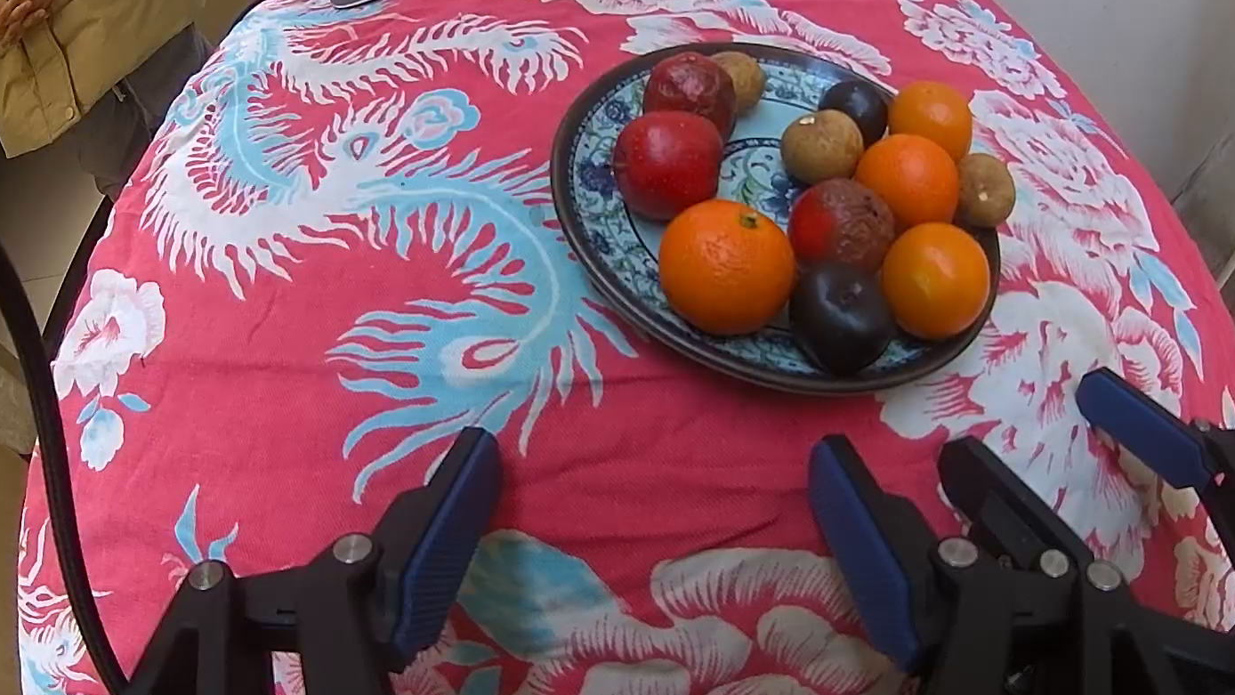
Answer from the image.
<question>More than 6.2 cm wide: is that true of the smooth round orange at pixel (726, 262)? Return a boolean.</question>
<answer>False</answer>
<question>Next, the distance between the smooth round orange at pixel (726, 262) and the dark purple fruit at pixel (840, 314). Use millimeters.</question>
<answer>About 29 mm, straight-line.</answer>
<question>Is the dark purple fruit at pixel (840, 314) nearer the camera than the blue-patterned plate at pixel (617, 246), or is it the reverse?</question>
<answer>The dark purple fruit, it seems.</answer>
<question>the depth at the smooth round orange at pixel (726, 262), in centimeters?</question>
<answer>12.3 cm or so.</answer>
